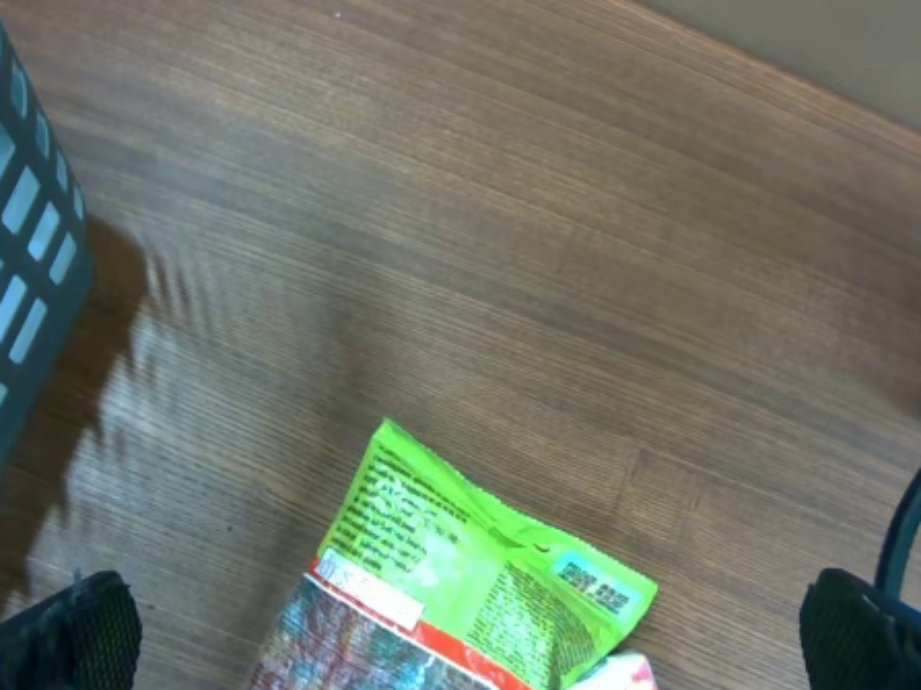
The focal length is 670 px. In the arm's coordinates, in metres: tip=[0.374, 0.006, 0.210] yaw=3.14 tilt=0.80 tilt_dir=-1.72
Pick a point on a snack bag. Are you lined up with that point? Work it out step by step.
Snack bag: pixel (460, 608)
Going straight down, the gripper lands at: (401, 605)
Offset right in the image ≈ 0.024 m
Offset up in the image ≈ -0.001 m
Image right, in the arm's axes = (cos(yaw), sin(yaw)) = (cos(3.14), sin(3.14)) = (-1.000, 0.002)
Image up, in the arm's axes = (-sin(yaw), cos(yaw)) = (-0.002, -1.000)
Move = offset right × image right + offset up × image up = 0.024 × (-1.000, 0.002) + (-0.001) × (-0.002, -1.000) = (-0.024, 0.001) m
Target = tip + move = (0.374, 0.006) + (-0.024, 0.001) = (0.350, 0.007) m
Length of the move = √((-0.024)² + 0.001²) = 0.024 m
Lined up (within 0.02 m)? 0.024 ≥ 0.02, so no
